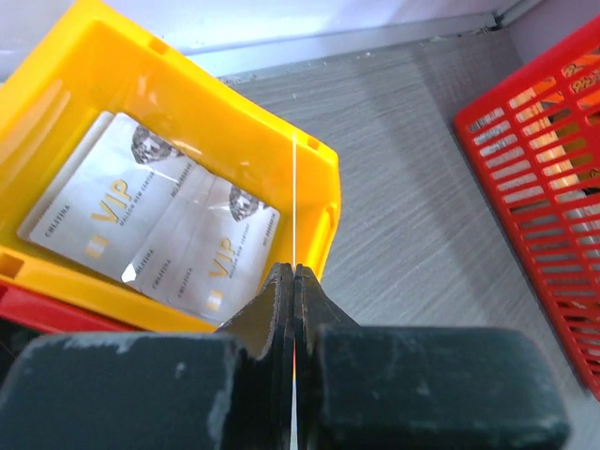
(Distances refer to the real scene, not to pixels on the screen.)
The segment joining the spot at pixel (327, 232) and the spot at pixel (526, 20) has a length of 54.9cm.
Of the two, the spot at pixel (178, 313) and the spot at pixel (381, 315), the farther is the spot at pixel (381, 315).
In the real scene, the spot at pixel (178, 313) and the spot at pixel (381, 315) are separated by 19.5cm, point to point.
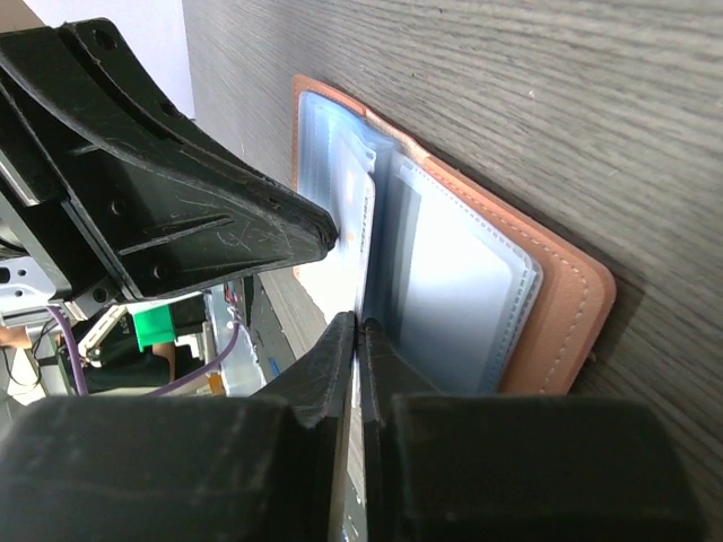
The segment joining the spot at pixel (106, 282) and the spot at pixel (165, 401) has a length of 16.5cm.
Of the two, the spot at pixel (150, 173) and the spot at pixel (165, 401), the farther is the spot at pixel (150, 173).
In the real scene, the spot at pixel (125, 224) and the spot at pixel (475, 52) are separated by 14.0cm, point to point.
